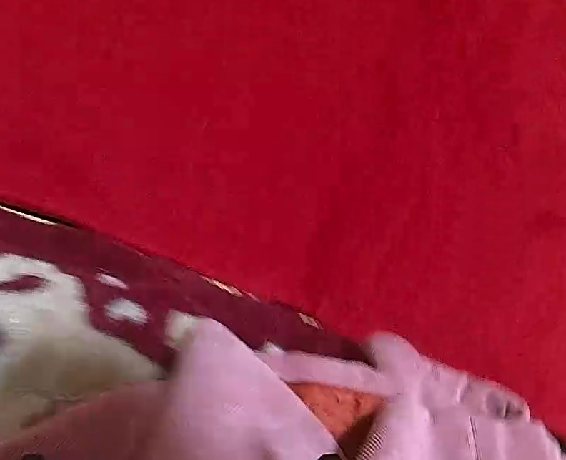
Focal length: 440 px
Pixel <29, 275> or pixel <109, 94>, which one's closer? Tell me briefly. Going with pixel <29, 275>.
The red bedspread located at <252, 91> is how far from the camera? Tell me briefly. Roughly 27.8 cm.
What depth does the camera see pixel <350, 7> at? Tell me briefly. Depth: 29.7 cm.
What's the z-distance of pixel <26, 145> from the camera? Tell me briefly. It's 24.1 cm away.
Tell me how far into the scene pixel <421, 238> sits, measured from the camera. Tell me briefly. Pixel <421, 238> sits about 30.4 cm away.
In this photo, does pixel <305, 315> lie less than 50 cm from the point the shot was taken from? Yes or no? yes
